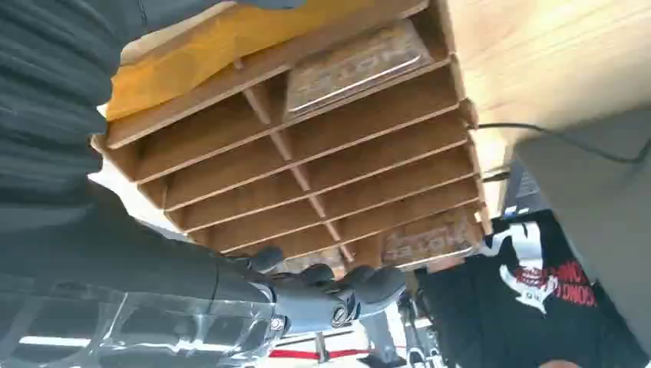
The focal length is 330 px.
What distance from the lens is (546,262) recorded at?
106.6cm

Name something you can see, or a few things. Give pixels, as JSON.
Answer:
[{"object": "box", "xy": [231, 146]}]
